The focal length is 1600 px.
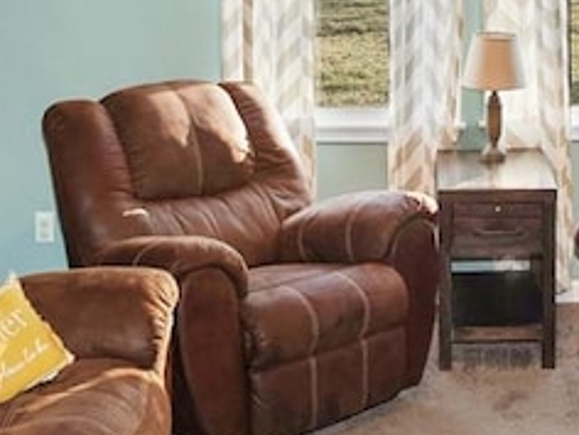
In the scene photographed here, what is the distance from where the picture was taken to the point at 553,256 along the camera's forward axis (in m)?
5.05

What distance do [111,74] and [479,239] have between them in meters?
1.81

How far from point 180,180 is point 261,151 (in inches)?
16.0

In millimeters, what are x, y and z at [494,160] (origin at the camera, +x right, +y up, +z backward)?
(710, 196, -5524)

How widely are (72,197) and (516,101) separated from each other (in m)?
1.93

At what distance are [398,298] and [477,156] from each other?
1034 mm

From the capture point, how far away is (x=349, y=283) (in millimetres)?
4688

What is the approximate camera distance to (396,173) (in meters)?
6.03

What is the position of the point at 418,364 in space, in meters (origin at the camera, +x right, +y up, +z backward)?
(0.40, -0.46, -4.98)

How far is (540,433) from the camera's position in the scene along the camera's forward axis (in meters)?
4.60

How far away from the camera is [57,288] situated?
4.02 metres

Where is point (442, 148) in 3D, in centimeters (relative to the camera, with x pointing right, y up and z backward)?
(57, 26, -595)

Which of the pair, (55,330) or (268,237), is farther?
(268,237)

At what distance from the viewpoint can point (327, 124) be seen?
20.3 feet

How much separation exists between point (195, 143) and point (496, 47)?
3.69 ft

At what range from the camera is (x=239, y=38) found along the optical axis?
599 cm

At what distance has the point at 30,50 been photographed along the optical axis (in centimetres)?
619

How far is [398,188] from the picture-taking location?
239 inches

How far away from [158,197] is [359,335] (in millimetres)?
796
